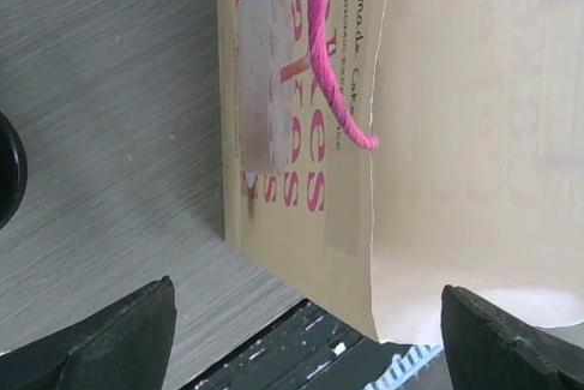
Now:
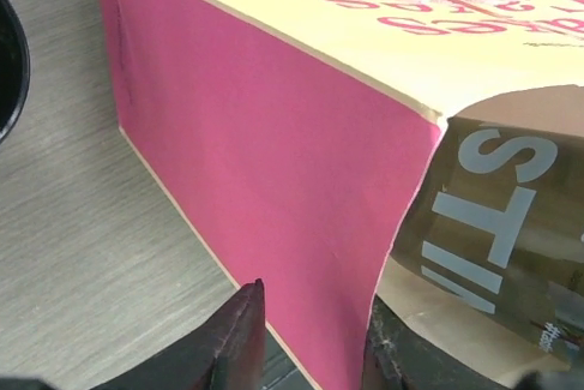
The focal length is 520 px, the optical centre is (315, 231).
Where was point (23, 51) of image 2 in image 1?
[13, 153]
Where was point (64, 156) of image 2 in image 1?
[79, 213]
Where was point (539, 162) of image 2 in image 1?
moved
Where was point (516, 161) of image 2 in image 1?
moved
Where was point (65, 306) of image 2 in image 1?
hidden
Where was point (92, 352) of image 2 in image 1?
hidden
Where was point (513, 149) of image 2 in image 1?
moved
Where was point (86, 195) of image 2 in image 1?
[100, 244]
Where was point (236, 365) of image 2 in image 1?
on the gripper
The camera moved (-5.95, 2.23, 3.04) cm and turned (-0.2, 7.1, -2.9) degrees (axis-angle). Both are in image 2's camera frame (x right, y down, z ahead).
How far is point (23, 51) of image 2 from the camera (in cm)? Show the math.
Match in image 1: (13, 153)
Lens distortion: small
Corrected for the turn = (13, 153) rotated by (0.2, -7.1, 2.9) degrees = (-76, 126)
Disparity in x = -76 − 23 = -99 px
Pixels from centre = -76 − 315 = -391 px
Depth = (focal length × move right − pixels from centre × move ahead) / disparity = (520 × (-5.95) − (-391) × 3.04) / (-99) = (-3094 − (-1188.64)) / (-99) = -1905.36 / (-99) = 19.2 cm
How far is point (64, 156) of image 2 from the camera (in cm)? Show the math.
Match in image 1: (79, 213)
Lens distortion: small
Corrected for the turn = (79, 213) rotated by (0.2, -7.1, 2.9) degrees = (-2, 195)
Disparity in x = -2 − 64 = -66 px
Pixels from centre = -2 − 315 = -317 px
Depth = (focal length × move right − pixels from centre × move ahead) / disparity = (520 × (-5.95) − (-317) × 3.04) / (-66) = (-3094 − (-963.68)) / (-66) = -2130.32 / (-66) = 32.3 cm
